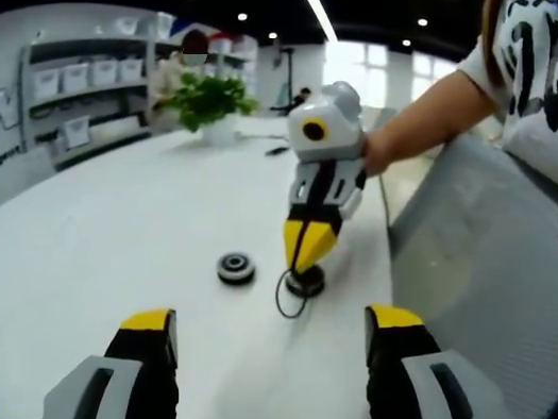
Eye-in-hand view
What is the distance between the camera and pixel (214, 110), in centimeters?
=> 74.8 cm
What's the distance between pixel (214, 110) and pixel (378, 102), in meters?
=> 4.460 m
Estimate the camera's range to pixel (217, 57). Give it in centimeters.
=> 287.0 cm
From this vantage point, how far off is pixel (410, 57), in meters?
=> 3.400 m
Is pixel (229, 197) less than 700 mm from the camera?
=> Yep
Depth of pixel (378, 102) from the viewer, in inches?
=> 159.1 in
